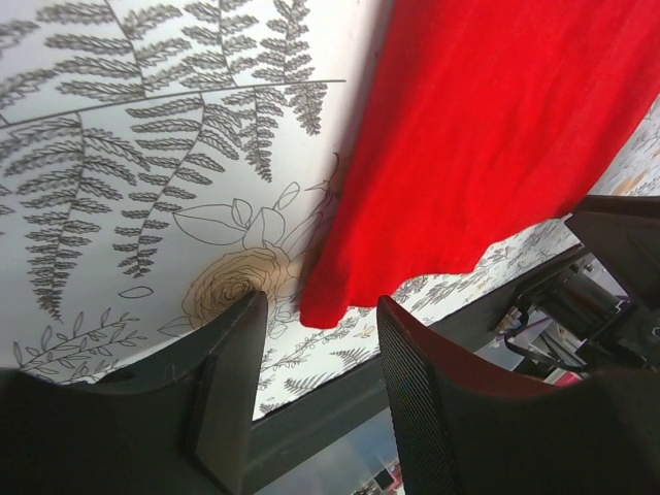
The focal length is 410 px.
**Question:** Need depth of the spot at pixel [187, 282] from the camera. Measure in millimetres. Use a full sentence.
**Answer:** The z-distance from the camera to the spot at pixel [187, 282] is 125 mm.

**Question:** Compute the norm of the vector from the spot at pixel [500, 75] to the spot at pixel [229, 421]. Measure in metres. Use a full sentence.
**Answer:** distance from the spot at pixel [500, 75] to the spot at pixel [229, 421] is roughly 0.144 m

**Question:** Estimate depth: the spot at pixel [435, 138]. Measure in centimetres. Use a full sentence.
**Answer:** The estimated depth of the spot at pixel [435, 138] from the camera is 14.6 cm.

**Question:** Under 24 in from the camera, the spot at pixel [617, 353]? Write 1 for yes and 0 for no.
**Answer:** 1

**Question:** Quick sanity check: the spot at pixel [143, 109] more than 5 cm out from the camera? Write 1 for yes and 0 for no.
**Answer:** 1

